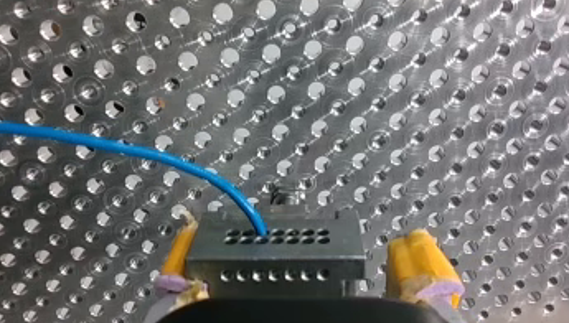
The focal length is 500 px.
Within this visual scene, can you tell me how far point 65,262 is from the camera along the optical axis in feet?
0.933

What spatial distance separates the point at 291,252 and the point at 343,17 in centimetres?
14.0

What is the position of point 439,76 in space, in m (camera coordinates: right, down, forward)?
(0.076, -0.042, 0.242)

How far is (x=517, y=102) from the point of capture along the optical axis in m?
0.248

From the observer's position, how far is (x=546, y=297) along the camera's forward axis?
0.293m

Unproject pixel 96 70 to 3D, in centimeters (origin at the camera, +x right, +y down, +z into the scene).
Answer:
(-9.0, -4.4, 24.2)

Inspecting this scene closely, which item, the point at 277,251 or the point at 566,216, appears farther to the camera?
the point at 566,216

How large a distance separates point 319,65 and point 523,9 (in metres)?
0.098

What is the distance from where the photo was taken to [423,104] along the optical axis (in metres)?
0.248

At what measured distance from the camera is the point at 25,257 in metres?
0.283

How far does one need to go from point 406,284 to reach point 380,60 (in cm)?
15.2

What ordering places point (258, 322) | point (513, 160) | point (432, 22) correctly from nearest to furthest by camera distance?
point (258, 322) → point (432, 22) → point (513, 160)

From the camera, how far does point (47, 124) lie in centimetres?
25.3

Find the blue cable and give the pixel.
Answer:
(112, 147)

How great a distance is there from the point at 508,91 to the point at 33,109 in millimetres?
235

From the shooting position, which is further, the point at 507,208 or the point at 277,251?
the point at 507,208

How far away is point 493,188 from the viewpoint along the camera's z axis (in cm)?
26.5

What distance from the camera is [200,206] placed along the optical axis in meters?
0.271

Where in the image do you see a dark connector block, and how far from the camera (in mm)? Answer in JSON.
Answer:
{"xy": [277, 261], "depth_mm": 127}
